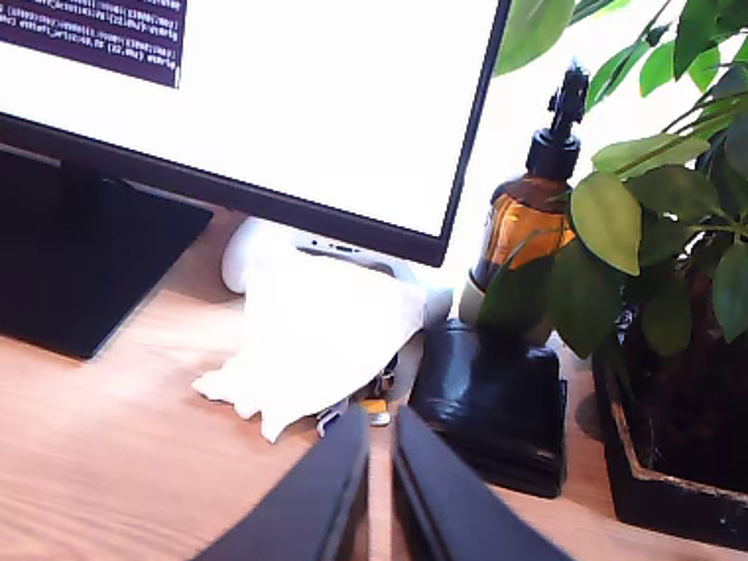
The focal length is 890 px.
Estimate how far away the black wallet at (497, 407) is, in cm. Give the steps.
Physical size ≈ 8.8 cm
Endpoints: (415, 387), (564, 424)
Size in pixels = √((564 - 415)² + (424 - 387)²) = 154 px
Depth = focal length · physical size / size in pixels = 890 · 8.8 / 154 = 50.9 cm
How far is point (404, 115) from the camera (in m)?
0.443
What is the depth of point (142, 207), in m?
0.665
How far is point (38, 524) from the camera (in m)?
0.432
